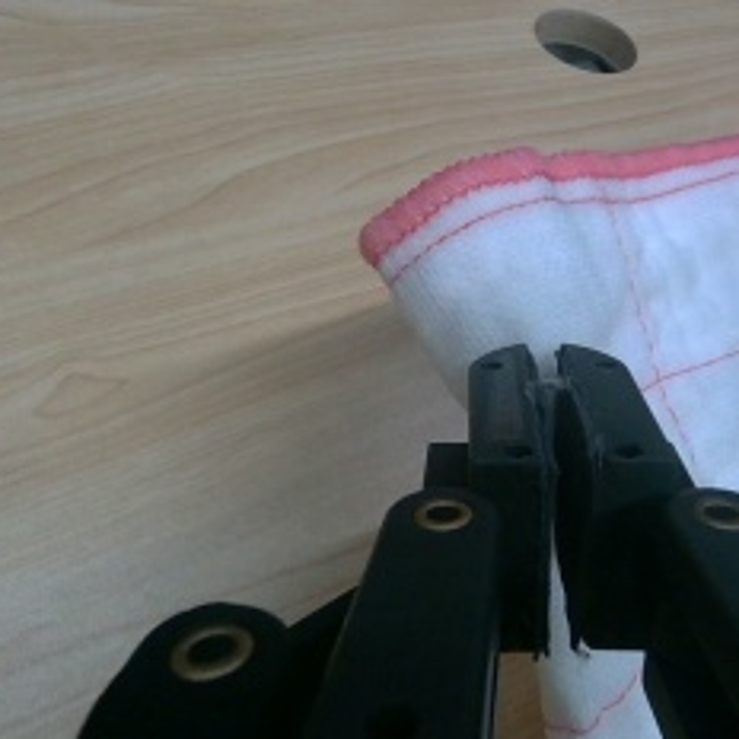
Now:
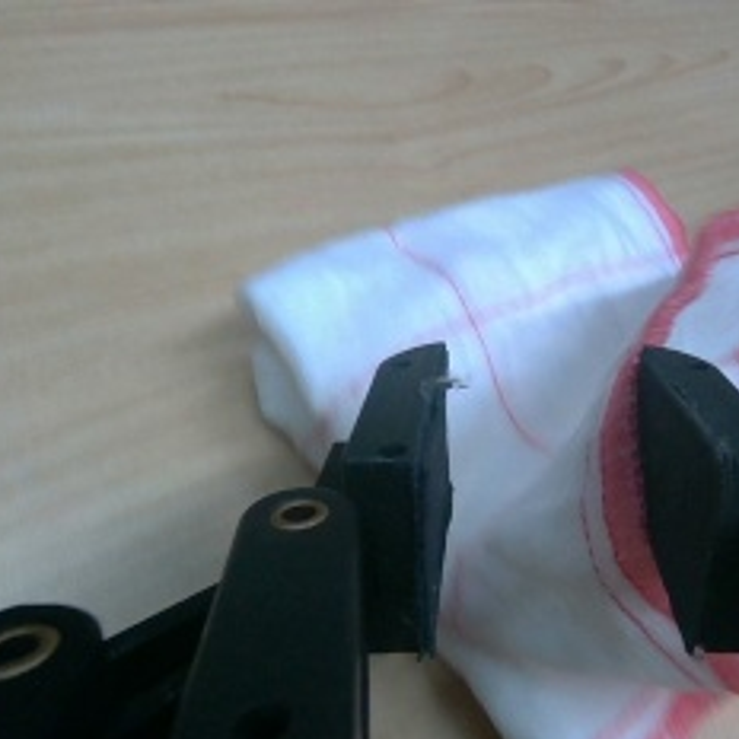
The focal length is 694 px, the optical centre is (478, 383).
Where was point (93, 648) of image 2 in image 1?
on the gripper
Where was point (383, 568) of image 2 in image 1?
on the gripper
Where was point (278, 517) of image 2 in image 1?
on the gripper
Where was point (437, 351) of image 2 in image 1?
on the gripper
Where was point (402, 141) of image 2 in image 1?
hidden
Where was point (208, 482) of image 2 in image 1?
out of view
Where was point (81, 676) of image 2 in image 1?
on the gripper
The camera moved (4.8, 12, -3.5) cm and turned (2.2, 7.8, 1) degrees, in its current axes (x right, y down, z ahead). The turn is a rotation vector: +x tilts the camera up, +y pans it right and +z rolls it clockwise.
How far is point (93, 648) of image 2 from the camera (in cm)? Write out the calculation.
Same point in image 1: it moves with the camera, so can't triangulate
Estimated depth ≈ 5.7 cm
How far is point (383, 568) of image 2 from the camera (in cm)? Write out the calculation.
Same point in image 1: it moves with the camera, so can't triangulate
Estimated depth ≈ 7.6 cm
